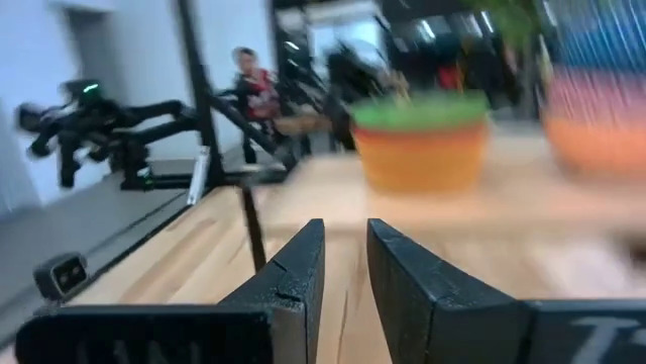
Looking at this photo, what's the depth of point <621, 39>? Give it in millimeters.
Roughly 227 mm from the viewpoint.
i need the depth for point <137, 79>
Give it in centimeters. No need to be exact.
It's about 386 cm away.
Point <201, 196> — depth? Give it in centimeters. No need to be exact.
79 cm from the camera.
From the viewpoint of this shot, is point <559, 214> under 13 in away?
Yes
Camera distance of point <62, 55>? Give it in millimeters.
It's about 3532 mm away.
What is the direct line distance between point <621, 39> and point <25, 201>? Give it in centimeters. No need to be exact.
Around 488 cm.
